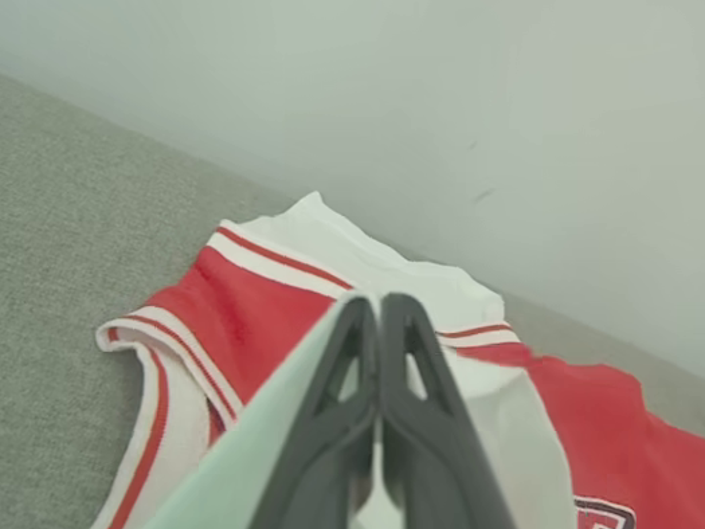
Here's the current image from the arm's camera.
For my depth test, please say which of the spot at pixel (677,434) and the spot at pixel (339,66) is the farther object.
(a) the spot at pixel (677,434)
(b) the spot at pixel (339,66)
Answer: b
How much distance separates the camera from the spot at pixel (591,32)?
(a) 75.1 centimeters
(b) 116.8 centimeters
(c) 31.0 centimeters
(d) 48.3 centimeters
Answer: d
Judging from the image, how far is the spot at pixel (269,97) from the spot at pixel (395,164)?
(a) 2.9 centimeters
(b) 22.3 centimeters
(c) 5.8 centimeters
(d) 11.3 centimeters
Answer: d
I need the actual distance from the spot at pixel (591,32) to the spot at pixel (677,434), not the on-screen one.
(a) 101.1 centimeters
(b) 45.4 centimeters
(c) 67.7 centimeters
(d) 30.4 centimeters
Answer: d
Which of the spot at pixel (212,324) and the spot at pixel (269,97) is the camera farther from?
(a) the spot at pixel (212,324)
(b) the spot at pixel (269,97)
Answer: b
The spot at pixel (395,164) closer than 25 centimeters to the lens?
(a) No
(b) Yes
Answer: a
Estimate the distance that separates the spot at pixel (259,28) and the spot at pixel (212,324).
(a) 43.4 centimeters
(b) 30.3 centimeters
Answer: b
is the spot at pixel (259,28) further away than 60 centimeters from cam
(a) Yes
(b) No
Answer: b
